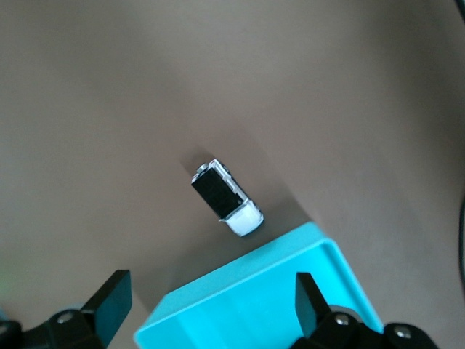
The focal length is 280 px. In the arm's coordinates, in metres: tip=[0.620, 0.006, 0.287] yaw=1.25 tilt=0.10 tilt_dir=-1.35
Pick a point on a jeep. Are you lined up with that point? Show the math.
Jeep: at (226, 197)
Spot straight below the gripper: (238, 194)
Offset right in the image ≈ -0.016 m
Offset up in the image ≈ -0.003 m
Image right, in the arm's axes = (cos(yaw), sin(yaw)) = (cos(1.25), sin(1.25)) = (0.315, 0.949)
Image up, in the arm's axes = (-sin(yaw), cos(yaw)) = (-0.949, 0.315)
Move = offset right · image right + offset up · image up = -0.016 · (0.315, 0.949) + (-0.003) · (-0.949, 0.315) = (-0.002, -0.016) m
Target = tip + move = (0.620, 0.006) + (-0.002, -0.016) = (0.618, -0.010) m
Length of the move = √((-0.002)² + (-0.016)²) = 0.016 m
Lined up (within 0.02 m)? 0.016 < 0.02, so yes
